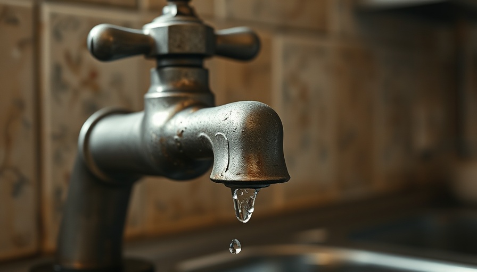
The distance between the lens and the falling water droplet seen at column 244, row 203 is 13.1 inches.
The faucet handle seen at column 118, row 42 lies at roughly 13.9 inches from the camera.
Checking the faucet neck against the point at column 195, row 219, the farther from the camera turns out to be the point at column 195, row 219.
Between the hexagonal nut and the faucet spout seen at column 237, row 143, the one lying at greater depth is the hexagonal nut.
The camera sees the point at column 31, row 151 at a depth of 17.5 inches.
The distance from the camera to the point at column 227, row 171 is 12.3 inches.
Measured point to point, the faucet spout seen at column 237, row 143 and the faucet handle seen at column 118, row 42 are 2.8 inches apart.
